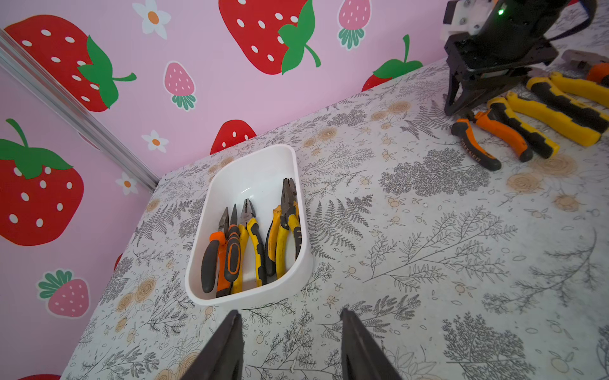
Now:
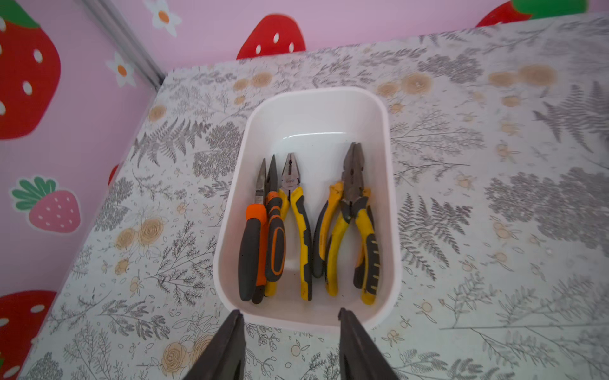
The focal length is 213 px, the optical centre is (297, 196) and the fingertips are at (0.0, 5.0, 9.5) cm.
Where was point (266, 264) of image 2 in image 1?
[225, 269]
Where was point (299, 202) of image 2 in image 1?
[254, 228]
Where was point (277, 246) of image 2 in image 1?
[232, 254]
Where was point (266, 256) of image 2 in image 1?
[225, 263]
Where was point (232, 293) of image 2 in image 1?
[197, 291]
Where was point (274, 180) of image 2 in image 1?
[235, 219]
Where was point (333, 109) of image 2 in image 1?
[268, 162]
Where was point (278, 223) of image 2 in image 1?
[234, 241]
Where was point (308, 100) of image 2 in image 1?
[250, 161]
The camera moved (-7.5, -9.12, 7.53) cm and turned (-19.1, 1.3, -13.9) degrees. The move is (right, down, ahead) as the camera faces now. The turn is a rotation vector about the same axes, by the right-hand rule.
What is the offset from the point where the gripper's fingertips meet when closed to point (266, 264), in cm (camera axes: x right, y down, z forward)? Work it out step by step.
Same point in image 1: (225, 269)
Lens distortion: small
With the camera's turn undone = (225, 269) rotated by (19.1, -1.3, 13.9) degrees = (216, 177)
Parallax in y = 177 - 264 = -87 px
Pixels from centre = 177 - 196 = -19 px
Depth = (focal length * move down - pixels from centre * move ahead) / parallax = (213 * (-9.12) - (-19) * 7.53) / (-87) = (-1942.56 - (-143.07)) / (-87) = -1799.49 / (-87) = 20.7 cm
Right of the camera ~ -3.0 cm
Down from the camera ~ 6.2 cm
Offset = (right, down, depth) - fingertips = (-3.0, 6.2, 20.7) - (0.0, 5.0, 9.5) = (-3.0, 1.2, 11.2) cm
Between the fingers? no
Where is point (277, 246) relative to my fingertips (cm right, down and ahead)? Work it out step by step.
Same point in image 1: (232, 254)
Lens distortion: small
With the camera's turn undone = (232, 254) rotated by (19.1, -1.3, 13.9) degrees = (225, 165)
Parallax in y = 165 - 246 = -81 px
Pixels from centre = 165 - 196 = -31 px
Depth = (focal length * move down - pixels from centre * move ahead) / parallax = (213 * (-9.12) - (-31) * 7.53) / (-81) = (-1942.56 - (-233.43)) / (-81) = -1709.13 / (-81) = 21.1 cm
Right of the camera ~ -2.0 cm
Down from the camera ~ 4.6 cm
Offset = (right, down, depth) - fingertips = (-2.0, 4.6, 21.1) - (0.0, 5.0, 9.5) = (-2.0, -0.4, 11.6) cm
Between the fingers? no
